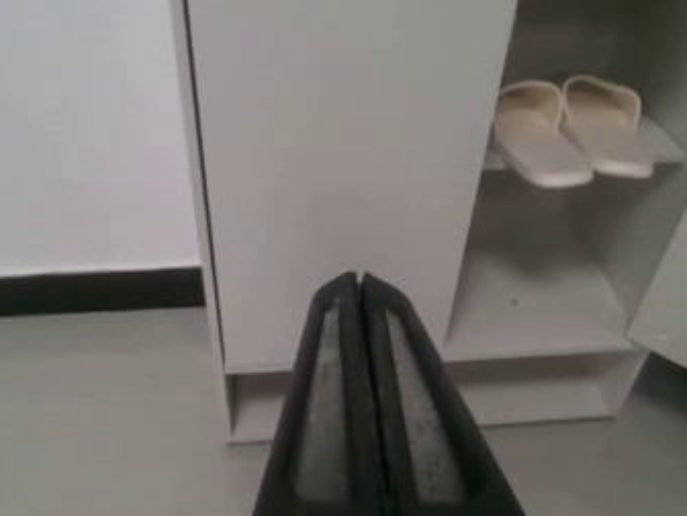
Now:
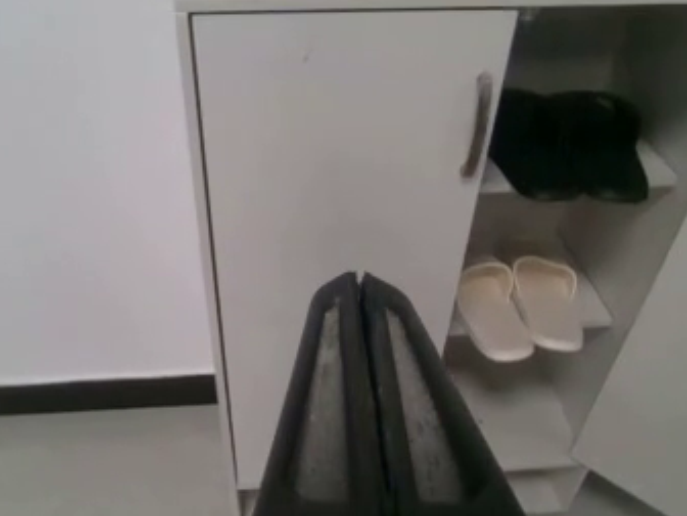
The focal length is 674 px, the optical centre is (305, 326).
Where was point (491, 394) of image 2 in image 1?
[524, 275]
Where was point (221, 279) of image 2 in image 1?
[195, 20]
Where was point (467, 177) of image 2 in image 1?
out of view
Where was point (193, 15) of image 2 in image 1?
out of view
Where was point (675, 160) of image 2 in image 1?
out of view
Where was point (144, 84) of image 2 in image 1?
out of view
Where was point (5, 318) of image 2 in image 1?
out of view
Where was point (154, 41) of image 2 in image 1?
out of view
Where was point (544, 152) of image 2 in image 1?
out of view
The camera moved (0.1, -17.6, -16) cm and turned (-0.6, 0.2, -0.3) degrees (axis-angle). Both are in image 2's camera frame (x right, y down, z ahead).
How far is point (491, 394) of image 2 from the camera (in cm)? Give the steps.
Match in image 1: (524, 275)
Lens distortion: small
Corrected for the turn = (524, 275) rotated by (0.6, -0.2, 0.3) degrees = (522, 269)
Shift in y = 269 - 394 = -125 px
Pixels from centre = 269 - 326 = -57 px
Depth = (focal length * move down - pixels from centre * move ahead) / shift = (674 * (-17.6) - (-57) * (-16)) / (-125) = (-11862.4 - 912) / (-125) = -12774.4 / (-125) = 102.2 cm
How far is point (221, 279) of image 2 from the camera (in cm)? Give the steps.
Match in image 1: (195, 20)
Lens distortion: small
Corrected for the turn = (195, 20) rotated by (0.6, -0.2, 0.3) degrees = (194, 11)
Shift in y = 11 - 279 = -268 px
Pixels from centre = 11 - 326 = -315 px
Depth = (focal length * move down - pixels from centre * move ahead) / shift = (674 * (-17.6) - (-315) * (-16)) / (-268) = (-11862.4 - 5040) / (-268) = -16902.4 / (-268) = 63.1 cm
